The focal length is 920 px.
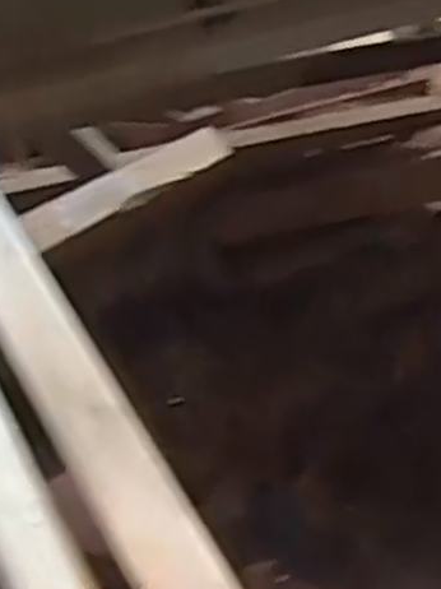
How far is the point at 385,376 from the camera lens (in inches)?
59.64

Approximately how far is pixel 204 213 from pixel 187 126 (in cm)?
16.5

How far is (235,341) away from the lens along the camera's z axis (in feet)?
5.192

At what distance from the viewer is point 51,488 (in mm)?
600

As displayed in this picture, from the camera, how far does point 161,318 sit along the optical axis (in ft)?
5.029

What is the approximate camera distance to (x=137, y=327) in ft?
4.953

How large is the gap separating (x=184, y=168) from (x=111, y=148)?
1.789 ft

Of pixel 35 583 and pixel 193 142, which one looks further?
pixel 193 142

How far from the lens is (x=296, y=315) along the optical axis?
1627mm

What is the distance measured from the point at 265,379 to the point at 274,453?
0.168 m

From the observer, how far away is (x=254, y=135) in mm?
1394

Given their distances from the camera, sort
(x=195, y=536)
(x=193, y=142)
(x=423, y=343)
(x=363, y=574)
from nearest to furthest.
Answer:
(x=195, y=536), (x=193, y=142), (x=363, y=574), (x=423, y=343)

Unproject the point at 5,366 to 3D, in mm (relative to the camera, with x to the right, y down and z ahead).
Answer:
(-146, 49, 639)

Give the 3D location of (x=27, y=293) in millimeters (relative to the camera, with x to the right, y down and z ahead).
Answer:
(-138, -1, 667)

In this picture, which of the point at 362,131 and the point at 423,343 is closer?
the point at 362,131

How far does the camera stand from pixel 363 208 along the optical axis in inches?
60.29

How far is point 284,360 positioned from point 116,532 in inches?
41.39

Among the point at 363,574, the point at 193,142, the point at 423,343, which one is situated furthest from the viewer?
the point at 423,343

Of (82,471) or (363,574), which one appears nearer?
(82,471)

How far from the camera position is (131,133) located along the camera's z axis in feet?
4.409

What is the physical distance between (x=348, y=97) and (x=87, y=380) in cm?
90.8

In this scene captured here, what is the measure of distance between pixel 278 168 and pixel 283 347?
0.341 meters

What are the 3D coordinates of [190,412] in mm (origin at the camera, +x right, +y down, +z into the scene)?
(-46, 185, 1466)
